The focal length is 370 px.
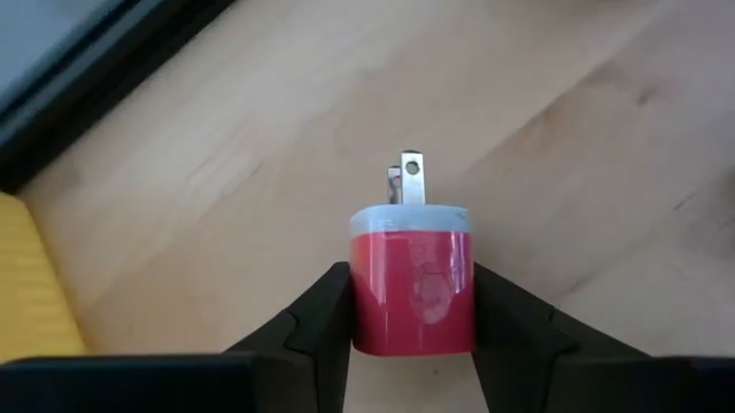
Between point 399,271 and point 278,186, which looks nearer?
point 399,271

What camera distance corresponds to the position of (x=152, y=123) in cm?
14.2

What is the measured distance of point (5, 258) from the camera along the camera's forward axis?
12.8 centimetres

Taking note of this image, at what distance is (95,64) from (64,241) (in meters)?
0.068

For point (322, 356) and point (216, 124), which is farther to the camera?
point (216, 124)

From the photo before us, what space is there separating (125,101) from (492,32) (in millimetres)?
140

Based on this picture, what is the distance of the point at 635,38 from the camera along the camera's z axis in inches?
4.28

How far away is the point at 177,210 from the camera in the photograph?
0.436 ft

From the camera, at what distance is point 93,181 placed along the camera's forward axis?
144 millimetres

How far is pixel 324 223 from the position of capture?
12.0 centimetres

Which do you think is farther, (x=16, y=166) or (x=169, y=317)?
(x=16, y=166)

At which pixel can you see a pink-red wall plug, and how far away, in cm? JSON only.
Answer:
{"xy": [410, 279], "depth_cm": 8.0}

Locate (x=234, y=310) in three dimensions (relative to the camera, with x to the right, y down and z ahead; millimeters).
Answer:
(-45, 33, 122)

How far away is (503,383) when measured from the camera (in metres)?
0.077

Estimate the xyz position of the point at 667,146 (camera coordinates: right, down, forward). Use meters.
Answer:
(0.082, -0.018, 0.102)

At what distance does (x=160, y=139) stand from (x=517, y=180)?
12.8 centimetres

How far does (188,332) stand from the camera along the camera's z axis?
0.124 metres

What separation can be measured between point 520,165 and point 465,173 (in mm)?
16
